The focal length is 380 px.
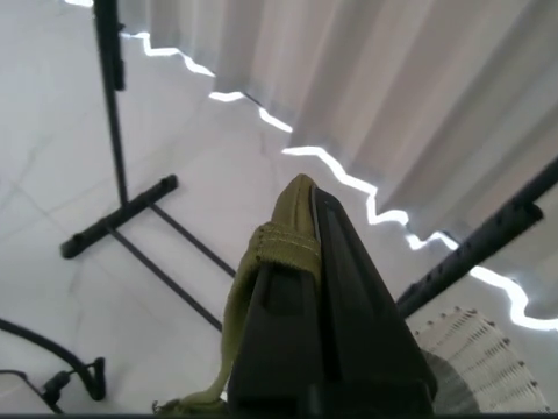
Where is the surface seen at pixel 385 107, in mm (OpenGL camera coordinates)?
(346, 331, -1225)

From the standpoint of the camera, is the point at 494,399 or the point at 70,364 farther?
the point at 70,364

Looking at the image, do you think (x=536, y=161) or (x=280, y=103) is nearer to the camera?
(x=536, y=161)

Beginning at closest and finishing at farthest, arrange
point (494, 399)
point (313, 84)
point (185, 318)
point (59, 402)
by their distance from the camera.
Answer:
point (494, 399) → point (59, 402) → point (185, 318) → point (313, 84)

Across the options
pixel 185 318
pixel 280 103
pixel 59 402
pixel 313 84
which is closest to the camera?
pixel 59 402

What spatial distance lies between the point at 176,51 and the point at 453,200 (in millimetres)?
1335

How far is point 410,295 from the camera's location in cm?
60.8

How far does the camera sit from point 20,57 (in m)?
1.44

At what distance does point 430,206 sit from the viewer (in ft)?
4.16

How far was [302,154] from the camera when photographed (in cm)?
149.7

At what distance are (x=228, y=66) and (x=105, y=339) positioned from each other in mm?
1088

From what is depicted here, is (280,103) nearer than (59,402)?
No

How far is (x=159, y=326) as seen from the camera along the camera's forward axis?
0.96 metres

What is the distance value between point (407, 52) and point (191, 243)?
0.85m

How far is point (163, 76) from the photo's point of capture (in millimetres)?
1581

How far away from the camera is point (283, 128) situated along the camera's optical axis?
1.54 m

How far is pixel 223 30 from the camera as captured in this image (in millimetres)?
1390

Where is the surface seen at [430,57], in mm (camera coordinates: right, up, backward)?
(432, 433, -1069)

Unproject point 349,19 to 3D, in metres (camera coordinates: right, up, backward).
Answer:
(0.213, 0.576, -1.134)

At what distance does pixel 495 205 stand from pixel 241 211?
0.81 metres

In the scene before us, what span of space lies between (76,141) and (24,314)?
609 mm

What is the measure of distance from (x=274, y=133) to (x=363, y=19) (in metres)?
0.56

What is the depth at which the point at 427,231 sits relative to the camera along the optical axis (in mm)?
1310
